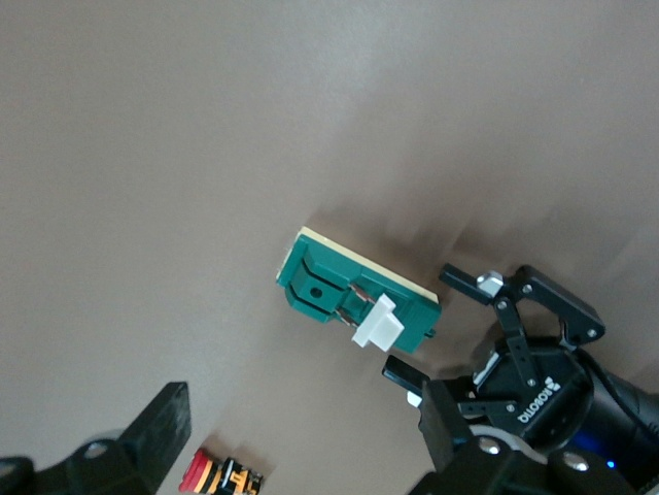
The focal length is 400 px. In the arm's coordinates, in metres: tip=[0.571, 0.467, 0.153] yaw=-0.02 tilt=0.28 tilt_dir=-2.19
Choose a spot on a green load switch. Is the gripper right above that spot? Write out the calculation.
Green load switch: at (331, 283)
Going straight down, the gripper lands at: (341, 281)
Gap right in the picture ≈ -0.008 m
Gap up in the picture ≈ -0.003 m
Picture right, in the arm's axes = (cos(yaw), sin(yaw)) = (cos(-0.02), sin(-0.02)) = (1.000, -0.020)
Picture up, in the arm's axes = (-sin(yaw), cos(yaw)) = (0.020, 1.000)
Move = gap right × picture right + gap up × picture up = -0.008 × (1.000, -0.020) + (-0.003) × (0.020, 1.000) = (-0.008, -0.003) m
New position = tip + move = (0.571, 0.467) + (-0.008, -0.003) = (0.563, 0.464) m
Length of the move = √((-0.008)² + (-0.003)²) = 0.009 m
Lined up (within 0.02 m)? 0.009 < 0.02, so yes
